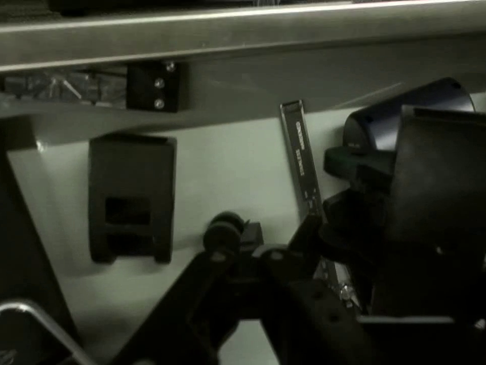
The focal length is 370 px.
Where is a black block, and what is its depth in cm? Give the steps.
Position in the image: (132, 198)
Edges: (131, 255), (132, 134)
Size in pixels = √((132 − 131)² + (255 − 134)²) = 121 px
True size ≈ 7.3 cm
Depth = focal length × true size ÷ size in pixels = 370 × 7.3 ÷ 121 = 22.3 cm
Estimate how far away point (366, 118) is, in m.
0.235
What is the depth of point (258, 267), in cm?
12.4
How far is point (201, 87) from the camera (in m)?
0.246
